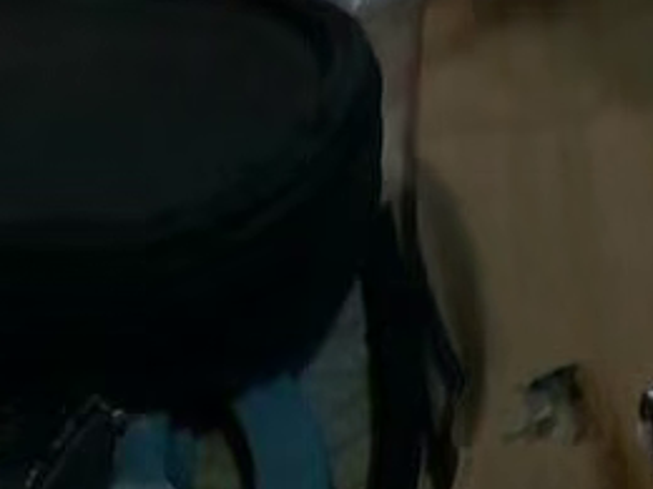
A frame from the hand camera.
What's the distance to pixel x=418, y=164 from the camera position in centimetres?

16.9cm.

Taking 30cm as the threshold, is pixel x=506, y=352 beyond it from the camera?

No.

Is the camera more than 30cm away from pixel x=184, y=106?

No.

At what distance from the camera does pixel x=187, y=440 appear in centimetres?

14.0cm.

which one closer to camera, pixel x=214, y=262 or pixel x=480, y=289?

Pixel x=214, y=262.

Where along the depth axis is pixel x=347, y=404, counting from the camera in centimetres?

14.6cm.

